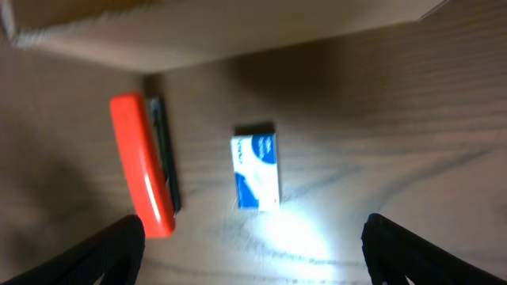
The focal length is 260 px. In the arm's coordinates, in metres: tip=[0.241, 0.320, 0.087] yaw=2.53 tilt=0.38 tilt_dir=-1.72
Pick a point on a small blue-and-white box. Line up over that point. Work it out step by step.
Small blue-and-white box: pixel (257, 170)
Going straight down, the gripper lands at: (272, 181)
Offset right in the picture: about -0.011 m
Offset up in the picture: about 0.007 m
Picture right, in the arm's axes = (cos(yaw), sin(yaw)) = (cos(2.53), sin(2.53)) = (-0.819, 0.574)
Picture up, in the arm's axes = (-sin(yaw), cos(yaw)) = (-0.574, -0.819)
Move = offset right * picture right + offset up * picture up = -0.011 * (-0.819, 0.574) + 0.007 * (-0.574, -0.819) = (0.005, -0.012) m
New position = tip + move = (0.241, 0.320) + (0.005, -0.012) = (0.246, 0.308) m
Length of the move = sqrt(0.005^2 + (-0.012)^2) = 0.013 m
Already lined up (within 0.02 m)? 0.013 < 0.02, so yes
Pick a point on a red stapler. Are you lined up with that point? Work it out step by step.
Red stapler: pixel (142, 162)
Going straight down, the gripper lands at: (272, 181)
Offset right in the picture: about -0.082 m
Offset up in the picture: about 0.014 m
Picture right, in the arm's axes = (cos(yaw), sin(yaw)) = (cos(2.53), sin(2.53)) = (-0.819, 0.574)
Picture up, in the arm's axes = (-sin(yaw), cos(yaw)) = (-0.574, -0.819)
Move = offset right * picture right + offset up * picture up = -0.082 * (-0.819, 0.574) + 0.014 * (-0.574, -0.819) = (0.059, -0.059) m
New position = tip + move = (0.241, 0.320) + (0.059, -0.059) = (0.300, 0.261) m
Length of the move = sqrt(0.059^2 + (-0.059)^2) = 0.083 m
Lined up (within 0.02 m)? 0.083 >= 0.02, so no
